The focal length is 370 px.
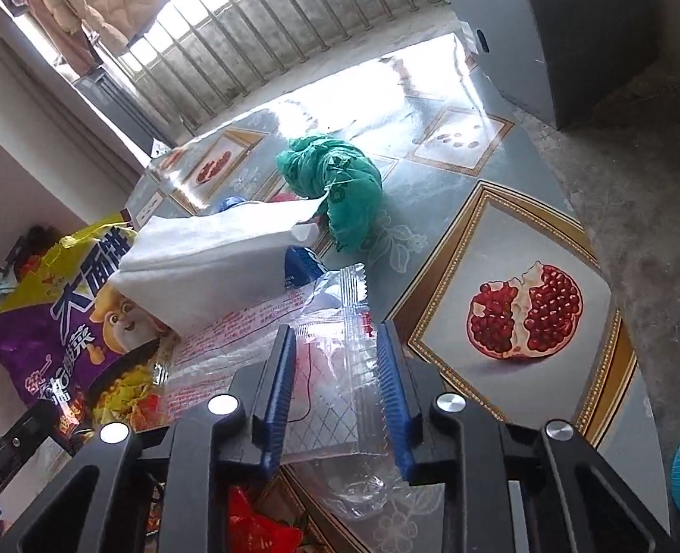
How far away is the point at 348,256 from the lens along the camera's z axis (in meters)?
0.245

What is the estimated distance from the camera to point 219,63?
6.338 feet

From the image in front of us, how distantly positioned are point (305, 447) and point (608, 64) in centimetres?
109.0

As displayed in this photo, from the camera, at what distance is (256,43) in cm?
184.4

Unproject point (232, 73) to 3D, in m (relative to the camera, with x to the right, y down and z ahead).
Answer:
(-0.679, -1.273, 1.996)

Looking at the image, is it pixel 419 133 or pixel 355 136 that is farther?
pixel 355 136

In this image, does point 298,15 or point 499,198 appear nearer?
point 499,198

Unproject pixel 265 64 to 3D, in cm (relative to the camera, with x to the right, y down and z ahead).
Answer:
(-46.1, -130.6, 197.1)

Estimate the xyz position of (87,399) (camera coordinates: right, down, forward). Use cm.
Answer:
(-15.2, 7.9, 17.6)

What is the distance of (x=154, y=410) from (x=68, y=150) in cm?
132.2

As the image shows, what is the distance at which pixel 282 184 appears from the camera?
0.333 metres

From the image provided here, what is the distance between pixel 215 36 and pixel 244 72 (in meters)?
0.315

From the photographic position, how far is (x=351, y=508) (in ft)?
0.513

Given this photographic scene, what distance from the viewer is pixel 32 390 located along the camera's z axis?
0.177 metres

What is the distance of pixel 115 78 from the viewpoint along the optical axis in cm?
136.4

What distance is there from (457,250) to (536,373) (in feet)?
0.281

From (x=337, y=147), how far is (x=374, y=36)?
1.875 m

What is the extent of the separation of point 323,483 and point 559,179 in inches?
32.11

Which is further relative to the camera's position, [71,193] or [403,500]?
[71,193]

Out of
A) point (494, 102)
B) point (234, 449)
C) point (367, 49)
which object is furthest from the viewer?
point (367, 49)

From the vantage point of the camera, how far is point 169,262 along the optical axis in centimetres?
18.9

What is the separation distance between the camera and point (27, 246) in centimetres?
96.9

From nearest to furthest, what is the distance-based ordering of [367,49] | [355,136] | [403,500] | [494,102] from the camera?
[403,500] → [494,102] → [355,136] → [367,49]
